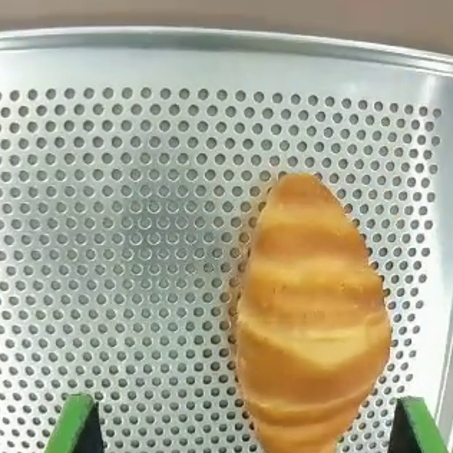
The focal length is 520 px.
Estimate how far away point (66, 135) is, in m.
0.207
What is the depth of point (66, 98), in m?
0.206
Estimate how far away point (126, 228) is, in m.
0.221
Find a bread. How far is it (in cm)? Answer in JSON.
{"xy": [308, 318], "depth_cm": 19.8}
